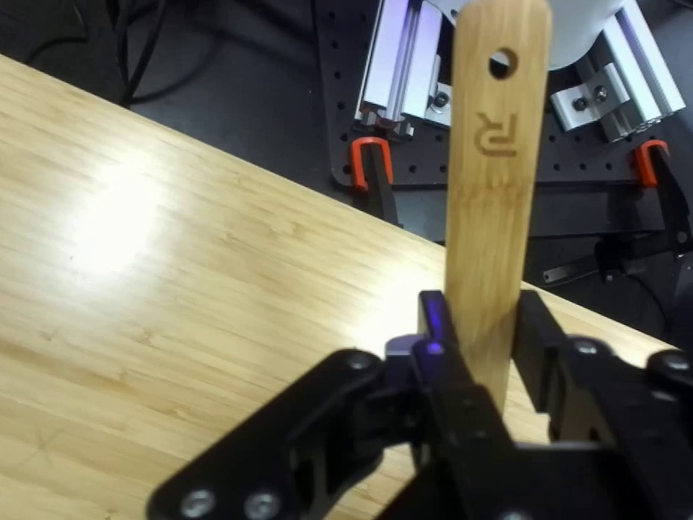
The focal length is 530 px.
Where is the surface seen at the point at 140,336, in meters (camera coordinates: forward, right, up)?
(0.272, -0.102, -0.038)

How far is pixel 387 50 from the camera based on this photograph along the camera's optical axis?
358 millimetres

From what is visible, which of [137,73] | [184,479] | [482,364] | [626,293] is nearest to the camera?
[184,479]

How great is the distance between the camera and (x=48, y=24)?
60.0 centimetres

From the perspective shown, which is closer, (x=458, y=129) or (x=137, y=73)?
(x=458, y=129)

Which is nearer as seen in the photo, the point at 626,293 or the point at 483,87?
the point at 483,87

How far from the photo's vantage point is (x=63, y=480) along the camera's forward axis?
0.832 ft

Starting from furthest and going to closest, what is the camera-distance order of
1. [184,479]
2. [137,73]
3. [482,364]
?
[137,73] > [482,364] > [184,479]

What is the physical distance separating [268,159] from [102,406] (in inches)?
7.91

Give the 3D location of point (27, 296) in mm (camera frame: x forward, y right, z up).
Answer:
(268, -153, -18)

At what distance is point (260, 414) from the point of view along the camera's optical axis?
0.103 m

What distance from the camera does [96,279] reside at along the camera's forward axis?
274 mm

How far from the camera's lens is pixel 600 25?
373 millimetres

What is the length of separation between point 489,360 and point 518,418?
0.514 ft

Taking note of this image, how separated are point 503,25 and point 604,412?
0.300 ft

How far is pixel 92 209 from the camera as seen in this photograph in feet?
0.922

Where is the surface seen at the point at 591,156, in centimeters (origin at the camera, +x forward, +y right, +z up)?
(44.0, 21.0, 8.9)

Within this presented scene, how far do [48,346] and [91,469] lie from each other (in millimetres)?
61

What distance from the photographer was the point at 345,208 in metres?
0.301

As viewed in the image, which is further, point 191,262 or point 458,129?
point 191,262

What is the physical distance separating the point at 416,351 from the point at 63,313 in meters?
0.209

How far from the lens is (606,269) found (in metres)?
0.516

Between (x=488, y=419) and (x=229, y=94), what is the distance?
1.172 ft
